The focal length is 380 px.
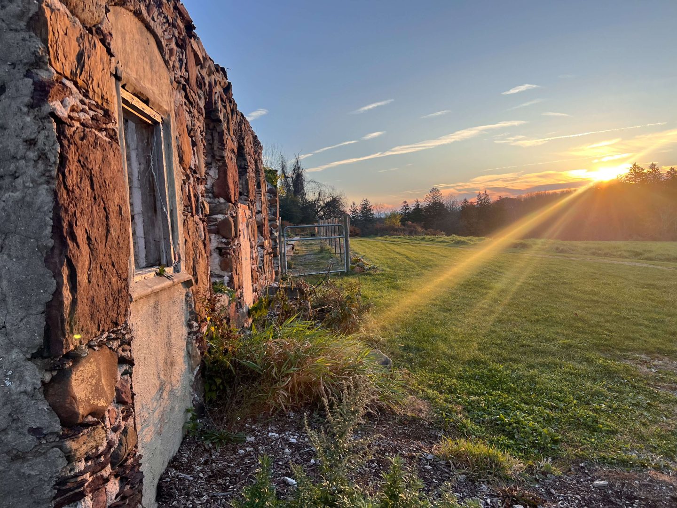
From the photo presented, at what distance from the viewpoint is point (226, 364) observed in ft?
10.4

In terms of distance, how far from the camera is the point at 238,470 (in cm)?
239

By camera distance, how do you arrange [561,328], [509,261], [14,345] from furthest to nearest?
[509,261], [561,328], [14,345]

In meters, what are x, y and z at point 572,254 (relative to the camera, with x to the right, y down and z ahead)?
(9.94, 0.03, 16.12)

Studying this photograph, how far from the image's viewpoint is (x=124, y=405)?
5.94ft

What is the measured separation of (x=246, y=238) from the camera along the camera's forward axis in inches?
215

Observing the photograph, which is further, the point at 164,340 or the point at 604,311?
the point at 604,311

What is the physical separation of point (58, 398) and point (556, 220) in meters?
33.4

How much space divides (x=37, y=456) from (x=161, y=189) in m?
1.71

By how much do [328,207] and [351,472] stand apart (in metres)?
32.2

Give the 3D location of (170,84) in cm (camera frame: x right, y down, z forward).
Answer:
(-124, -125, 281)

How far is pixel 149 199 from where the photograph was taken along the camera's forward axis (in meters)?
2.54

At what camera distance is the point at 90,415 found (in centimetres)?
147

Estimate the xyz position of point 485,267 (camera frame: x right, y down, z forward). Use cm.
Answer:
(482, 46, 1248)

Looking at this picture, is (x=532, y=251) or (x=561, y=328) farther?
(x=532, y=251)

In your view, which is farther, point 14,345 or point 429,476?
point 429,476

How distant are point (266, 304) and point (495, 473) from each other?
294 centimetres

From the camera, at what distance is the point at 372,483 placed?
233 cm

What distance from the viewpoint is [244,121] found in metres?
5.91

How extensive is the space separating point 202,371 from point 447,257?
13.9 metres

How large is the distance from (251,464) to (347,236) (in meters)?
8.91

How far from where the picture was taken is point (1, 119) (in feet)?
4.10

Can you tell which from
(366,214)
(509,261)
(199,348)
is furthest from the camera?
(366,214)
